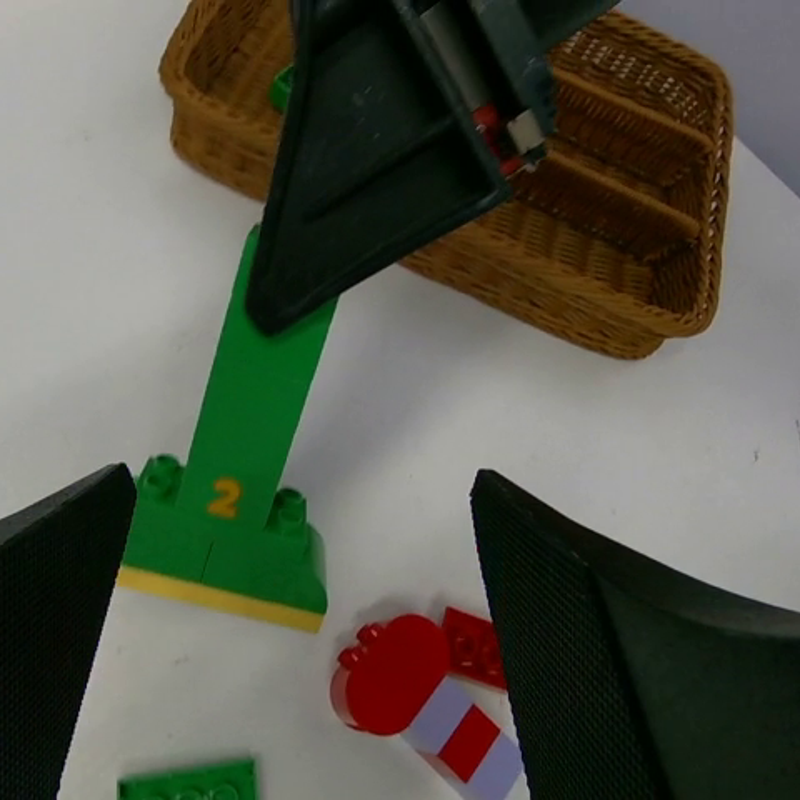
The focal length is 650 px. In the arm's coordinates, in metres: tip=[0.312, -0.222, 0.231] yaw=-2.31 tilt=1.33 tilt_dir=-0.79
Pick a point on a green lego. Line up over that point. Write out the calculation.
Green lego: pixel (229, 542)
Spot straight below the gripper: (252, 558)
Gap right in the picture ~ -0.008 m
Gap up in the picture ~ 0.005 m
Picture right, in the arm's axes = (cos(yaw), sin(yaw)) = (cos(-2.31), sin(-2.31)) = (-0.674, -0.739)
Picture up, in the arm's axes = (-sin(yaw), cos(yaw)) = (0.739, -0.674)
Move = gap right * picture right + gap up * picture up = -0.008 * (-0.674, -0.739) + 0.005 * (0.739, -0.674) = (0.009, 0.003) m
Goal = tip + move = (0.312, -0.222) + (0.009, 0.003) = (0.321, -0.219) m
Distance to move = sqrt(0.009**2 + 0.003**2) = 0.009 m
Lined up to begin with (within 0.02 m)? 0.009 < 0.02, so yes
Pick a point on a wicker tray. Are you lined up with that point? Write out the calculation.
Wicker tray: pixel (602, 254)
Spot straight below the gripper: (252, 558)
Gap right in the picture ~ 0.267 m
Gap up in the picture ~ 0.274 m
Picture right, in the arm's axes = (cos(yaw), sin(yaw)) = (cos(-2.31), sin(-2.31)) = (-0.674, -0.739)
Picture up, in the arm's axes = (-sin(yaw), cos(yaw)) = (0.739, -0.674)
Move = gap right * picture right + gap up * picture up = 0.267 * (-0.674, -0.739) + 0.274 * (0.739, -0.674) = (0.023, -0.382) m
Goal = tip + move = (0.312, -0.222) + (0.023, -0.382) = (0.335, -0.604) m
Distance to move = sqrt(0.023**2 + (-0.382)**2) = 0.383 m
Lined up (within 0.02 m)? 0.383 >= 0.02, so no
